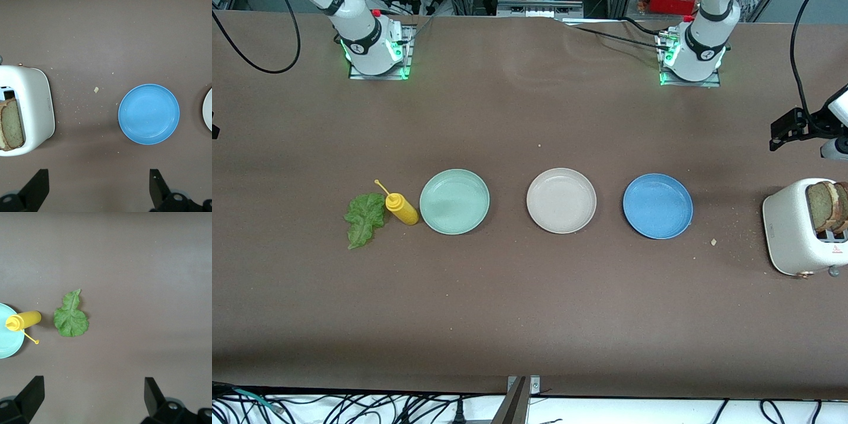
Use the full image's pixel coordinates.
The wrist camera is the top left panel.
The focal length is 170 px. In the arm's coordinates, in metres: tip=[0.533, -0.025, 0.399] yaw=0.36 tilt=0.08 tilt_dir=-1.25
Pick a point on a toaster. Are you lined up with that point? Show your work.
Toaster: pixel (34, 106)
Where the gripper would land: (107, 106)
Offset right in the image ≈ -0.180 m
Offset up in the image ≈ 0.025 m
Image right, in the arm's axes = (cos(yaw), sin(yaw)) = (cos(0.36), sin(0.36)) = (0.936, 0.352)
Image up, in the arm's axes = (-sin(yaw), cos(yaw)) = (-0.352, 0.936)
Move = offset right · image right + offset up · image up = -0.180 · (0.936, 0.352) + 0.025 · (-0.352, 0.936) = (-0.177, -0.040) m
Target = tip + move = (0.533, -0.025) + (-0.177, -0.040) = (0.356, -0.065) m
Length of the move = √((-0.177)² + (-0.040)²) = 0.181 m
Lined up (within 0.02 m)? 0.181 ≥ 0.02, so no
